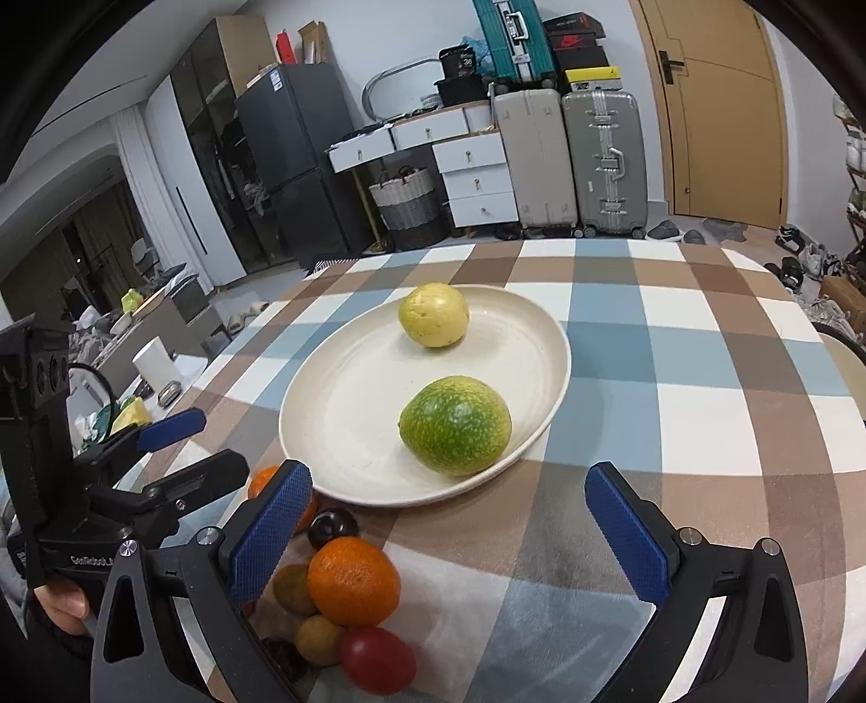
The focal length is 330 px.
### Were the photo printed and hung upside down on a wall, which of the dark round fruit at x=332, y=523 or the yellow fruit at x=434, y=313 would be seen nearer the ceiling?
the dark round fruit

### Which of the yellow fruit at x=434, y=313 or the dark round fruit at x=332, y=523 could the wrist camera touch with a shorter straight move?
the dark round fruit

